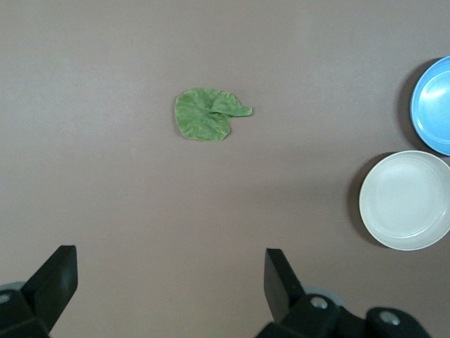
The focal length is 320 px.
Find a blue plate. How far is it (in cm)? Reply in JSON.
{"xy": [437, 105], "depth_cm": 62.3}
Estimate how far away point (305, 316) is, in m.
0.099
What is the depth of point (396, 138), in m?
0.634
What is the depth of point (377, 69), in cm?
62.5
